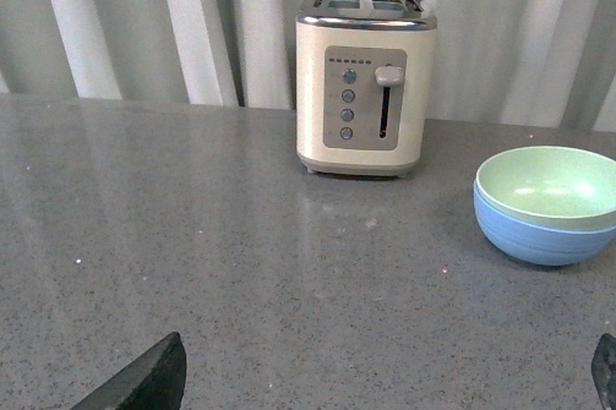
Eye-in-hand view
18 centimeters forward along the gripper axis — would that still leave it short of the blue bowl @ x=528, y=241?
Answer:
Yes.
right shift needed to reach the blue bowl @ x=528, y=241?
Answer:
Yes.
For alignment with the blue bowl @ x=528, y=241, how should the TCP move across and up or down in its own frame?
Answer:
15.3 centimeters right, 13.4 centimeters down.
